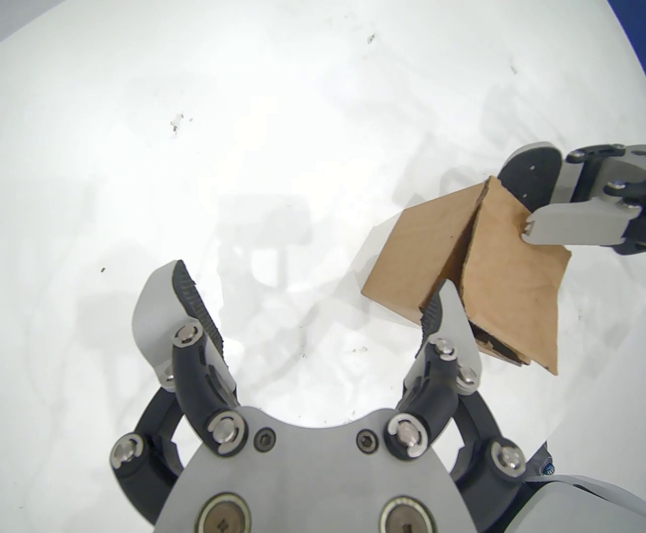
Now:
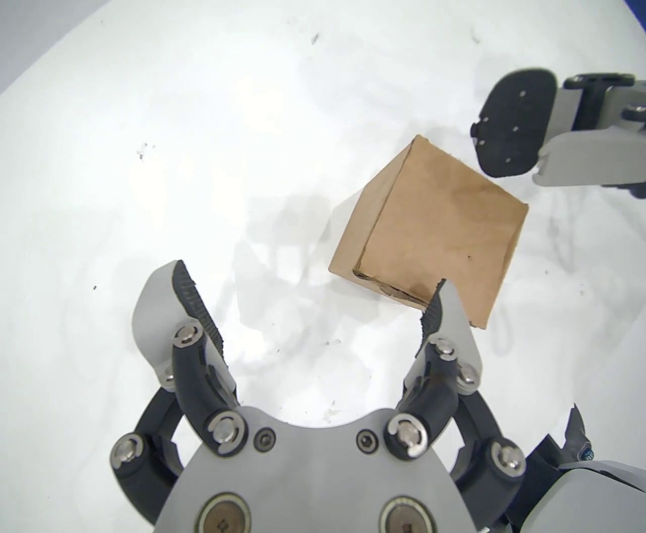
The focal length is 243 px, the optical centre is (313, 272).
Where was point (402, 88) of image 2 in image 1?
[448, 103]
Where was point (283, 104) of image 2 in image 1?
[334, 99]
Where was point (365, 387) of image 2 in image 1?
[385, 398]
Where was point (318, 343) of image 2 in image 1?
[345, 351]
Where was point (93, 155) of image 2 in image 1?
[118, 119]
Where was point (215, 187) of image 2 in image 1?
[255, 175]
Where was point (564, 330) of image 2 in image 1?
[562, 351]
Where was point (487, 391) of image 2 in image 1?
[494, 405]
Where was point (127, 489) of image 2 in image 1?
on the gripper
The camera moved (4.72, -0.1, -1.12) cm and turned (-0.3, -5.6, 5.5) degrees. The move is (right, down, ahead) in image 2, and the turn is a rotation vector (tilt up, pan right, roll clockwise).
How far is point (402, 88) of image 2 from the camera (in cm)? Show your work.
Match in image 1: (448, 103)
Lens distortion: too large to triangulate
Estimated depth ~ 20.9 cm
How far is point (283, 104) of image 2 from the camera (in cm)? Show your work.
Match in image 1: (334, 99)
Lens distortion: small
Corrected for the turn = (334, 99) rotated by (0.3, 5.6, -5.5) degrees = (341, 93)
Parallax in x = 341 - 283 = 58 px
Pixels from centre = 341 - 313 = 28 px
Depth = (focal length * move right - pixels from centre * move ahead) / parallax = (243 * 4.72 - 28 * (-1.12)) / 58 = (1146.96 - (-31.36)) / 58 = 1178.32 / 58 = 20.3 cm
